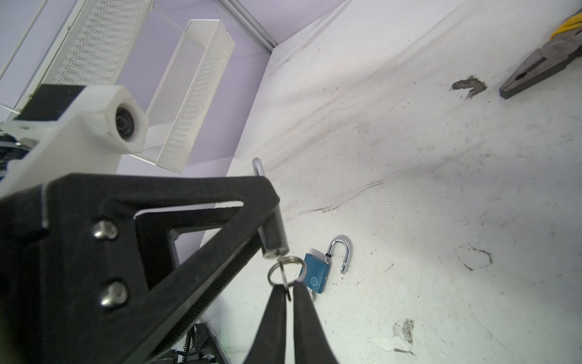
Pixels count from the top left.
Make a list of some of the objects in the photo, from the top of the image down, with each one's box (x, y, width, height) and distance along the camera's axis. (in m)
1. white mesh basket: [134, 20, 100, 153], 0.516 m
2. blue padlock: [303, 238, 47, 56], 0.265 m

